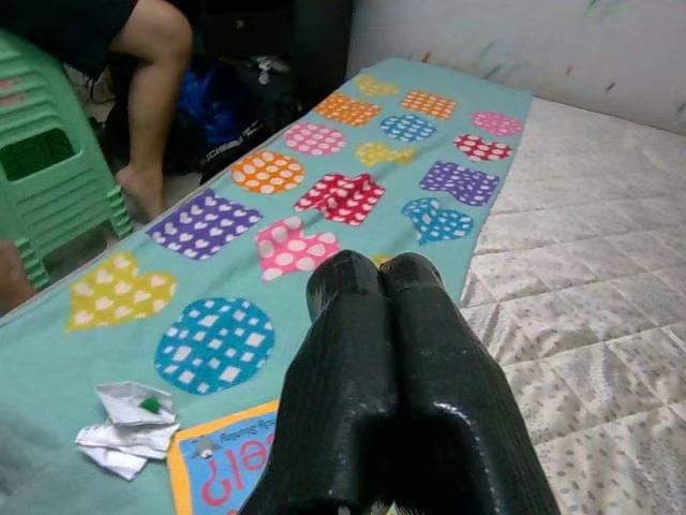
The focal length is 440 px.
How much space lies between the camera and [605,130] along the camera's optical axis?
112.3cm

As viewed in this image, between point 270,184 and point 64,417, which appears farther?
point 270,184

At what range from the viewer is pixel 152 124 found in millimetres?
1048

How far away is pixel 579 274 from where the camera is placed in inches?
26.19

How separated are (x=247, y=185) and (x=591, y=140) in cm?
84.9

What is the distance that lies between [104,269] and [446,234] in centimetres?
49.2

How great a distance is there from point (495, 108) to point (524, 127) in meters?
0.100

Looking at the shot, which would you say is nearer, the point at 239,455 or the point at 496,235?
the point at 239,455

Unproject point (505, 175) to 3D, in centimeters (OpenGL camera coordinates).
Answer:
(32.3, 15.9, -87.4)

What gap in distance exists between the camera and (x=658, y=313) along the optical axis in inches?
24.23

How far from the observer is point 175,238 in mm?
617

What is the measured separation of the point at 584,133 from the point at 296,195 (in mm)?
795

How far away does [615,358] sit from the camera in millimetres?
545

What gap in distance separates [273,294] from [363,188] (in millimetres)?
296

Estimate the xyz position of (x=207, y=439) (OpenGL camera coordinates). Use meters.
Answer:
(-0.126, -0.170, -0.402)

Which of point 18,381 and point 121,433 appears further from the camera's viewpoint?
point 18,381

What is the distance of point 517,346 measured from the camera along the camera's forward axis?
0.544 meters

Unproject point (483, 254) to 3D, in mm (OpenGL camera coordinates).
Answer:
(216, 0, -675)

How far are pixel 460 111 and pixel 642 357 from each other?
2.387 ft

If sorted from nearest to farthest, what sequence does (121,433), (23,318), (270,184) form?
(121,433) < (23,318) < (270,184)

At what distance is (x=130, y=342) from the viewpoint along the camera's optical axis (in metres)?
0.484

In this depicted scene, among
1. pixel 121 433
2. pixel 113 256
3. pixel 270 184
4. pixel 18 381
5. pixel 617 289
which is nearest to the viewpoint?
pixel 121 433

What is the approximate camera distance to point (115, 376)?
1.481 feet
